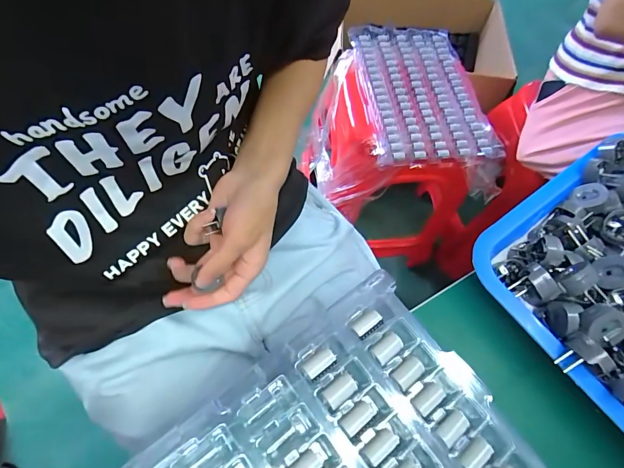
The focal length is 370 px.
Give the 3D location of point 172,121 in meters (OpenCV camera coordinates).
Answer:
(-0.104, -0.083, 0.276)

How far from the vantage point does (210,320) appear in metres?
0.379

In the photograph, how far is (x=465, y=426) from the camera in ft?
0.754

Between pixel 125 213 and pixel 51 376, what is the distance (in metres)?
0.888

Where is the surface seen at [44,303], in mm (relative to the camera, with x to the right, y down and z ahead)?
(-243, 63, 337)

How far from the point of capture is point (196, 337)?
370mm

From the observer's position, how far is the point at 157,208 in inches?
13.55

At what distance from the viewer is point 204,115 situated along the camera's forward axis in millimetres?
300

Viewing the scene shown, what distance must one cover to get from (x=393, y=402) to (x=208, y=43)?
26.5 cm

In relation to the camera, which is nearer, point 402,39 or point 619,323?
point 619,323

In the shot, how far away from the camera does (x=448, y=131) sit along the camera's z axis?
2.395ft

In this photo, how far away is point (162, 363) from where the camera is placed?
0.372 meters

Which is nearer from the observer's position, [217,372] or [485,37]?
[217,372]

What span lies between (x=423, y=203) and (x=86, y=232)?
1.008m

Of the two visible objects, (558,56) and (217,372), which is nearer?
(217,372)

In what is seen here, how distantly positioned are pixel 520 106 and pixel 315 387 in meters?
0.889

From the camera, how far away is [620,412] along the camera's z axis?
0.807 ft

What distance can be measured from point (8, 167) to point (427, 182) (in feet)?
3.639

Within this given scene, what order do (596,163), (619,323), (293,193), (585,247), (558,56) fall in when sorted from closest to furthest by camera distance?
(619,323), (585,247), (596,163), (293,193), (558,56)

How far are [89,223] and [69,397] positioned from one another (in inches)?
35.16

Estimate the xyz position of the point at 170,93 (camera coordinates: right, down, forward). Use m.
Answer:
(-0.096, -0.095, 0.251)

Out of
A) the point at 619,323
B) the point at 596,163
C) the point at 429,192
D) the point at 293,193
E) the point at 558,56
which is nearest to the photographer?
the point at 619,323

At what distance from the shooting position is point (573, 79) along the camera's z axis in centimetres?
76.3
